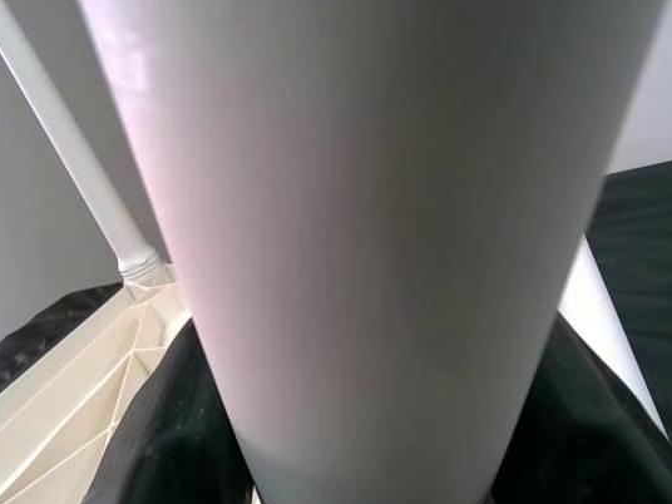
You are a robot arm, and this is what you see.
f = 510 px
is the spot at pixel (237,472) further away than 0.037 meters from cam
yes
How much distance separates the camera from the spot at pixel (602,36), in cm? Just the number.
4.5
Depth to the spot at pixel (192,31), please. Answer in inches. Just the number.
1.7
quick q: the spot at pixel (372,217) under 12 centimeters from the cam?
yes
